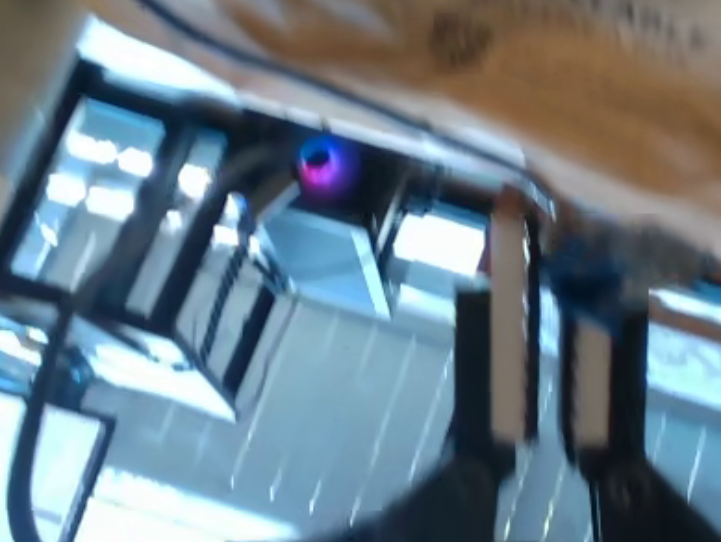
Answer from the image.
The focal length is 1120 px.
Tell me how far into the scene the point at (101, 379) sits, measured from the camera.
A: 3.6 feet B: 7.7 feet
B: 7.7 feet
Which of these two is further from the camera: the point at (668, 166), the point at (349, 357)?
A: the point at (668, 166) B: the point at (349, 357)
B: the point at (349, 357)
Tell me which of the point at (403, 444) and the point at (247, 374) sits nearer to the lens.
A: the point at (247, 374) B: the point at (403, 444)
A: the point at (247, 374)
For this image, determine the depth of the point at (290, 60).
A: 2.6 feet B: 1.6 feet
B: 1.6 feet
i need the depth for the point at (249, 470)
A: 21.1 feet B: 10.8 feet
B: 10.8 feet
